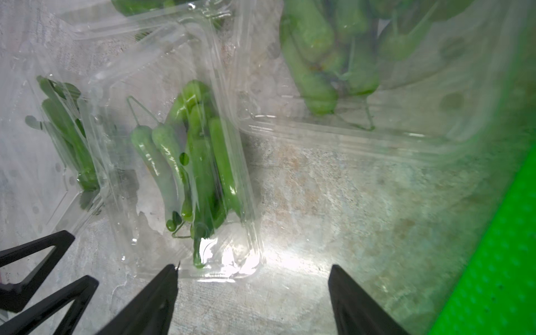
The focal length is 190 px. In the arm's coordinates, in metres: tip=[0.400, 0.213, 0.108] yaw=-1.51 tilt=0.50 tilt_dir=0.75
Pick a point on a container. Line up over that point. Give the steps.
Container: at (134, 88)
Spot straight below the gripper: (291, 214)
Error right in the picture: about -0.190 m
Error up in the picture: about 0.127 m
Picture right, in the arm's axes = (cos(yaw), sin(yaw)) = (cos(-1.51), sin(-1.51)) = (0.061, -0.998)
Picture up, in the arm's axes = (-sin(yaw), cos(yaw)) = (0.998, 0.061)
Move = error right * picture right + error up * picture up = -0.190 * (0.061, -0.998) + 0.127 * (0.998, 0.061) = (0.115, 0.197) m
Goal = tip + move = (0.400, 0.213) + (0.115, 0.197) = (0.515, 0.410) m
Distance to move = sqrt(0.115^2 + 0.197^2) = 0.228 m
Lined up already (within 0.02 m)? 0.228 >= 0.02, so no
